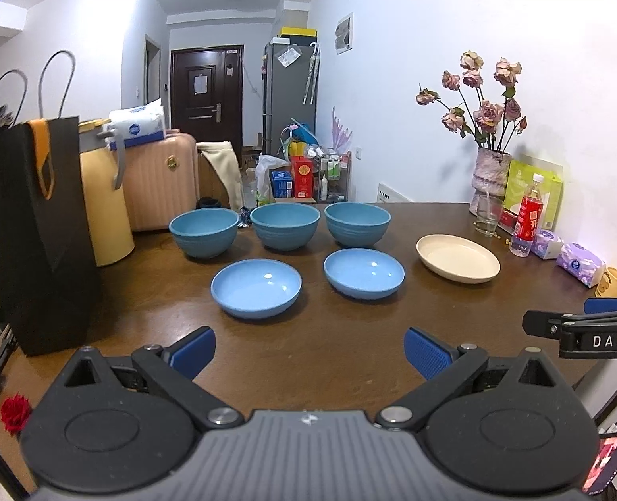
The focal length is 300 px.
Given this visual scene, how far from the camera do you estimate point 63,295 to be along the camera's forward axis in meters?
0.313

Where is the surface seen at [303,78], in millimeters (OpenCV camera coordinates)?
(-60, -1943, 2951)

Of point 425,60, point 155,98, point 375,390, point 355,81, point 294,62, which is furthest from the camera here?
point 155,98

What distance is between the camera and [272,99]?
3008 mm

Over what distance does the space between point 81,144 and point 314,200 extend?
1.863 metres

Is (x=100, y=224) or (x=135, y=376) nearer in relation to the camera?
(x=135, y=376)

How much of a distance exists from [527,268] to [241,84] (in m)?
5.059

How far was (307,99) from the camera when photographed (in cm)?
308.2

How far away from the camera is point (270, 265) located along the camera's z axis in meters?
0.535

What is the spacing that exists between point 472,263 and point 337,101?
235.7 cm

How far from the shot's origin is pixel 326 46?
100.57 inches

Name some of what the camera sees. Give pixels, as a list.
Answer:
- black bag (42, 230)

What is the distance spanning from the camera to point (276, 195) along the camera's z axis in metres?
2.266

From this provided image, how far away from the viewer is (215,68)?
416.6 cm

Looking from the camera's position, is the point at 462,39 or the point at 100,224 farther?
the point at 462,39

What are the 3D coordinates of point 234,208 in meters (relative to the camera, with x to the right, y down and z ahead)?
(-0.262, -0.148, 1.016)

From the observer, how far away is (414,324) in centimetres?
44.1

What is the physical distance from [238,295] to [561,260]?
0.837m
